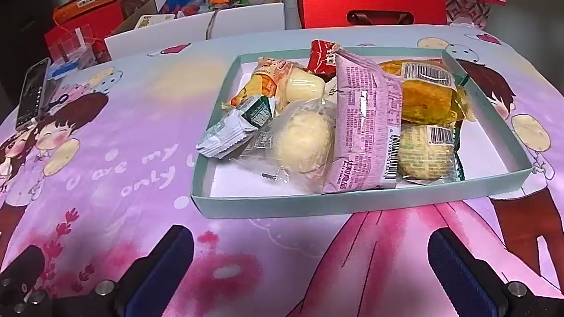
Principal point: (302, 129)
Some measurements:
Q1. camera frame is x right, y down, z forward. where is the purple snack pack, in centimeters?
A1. [4.0, -3.3, 18.5]

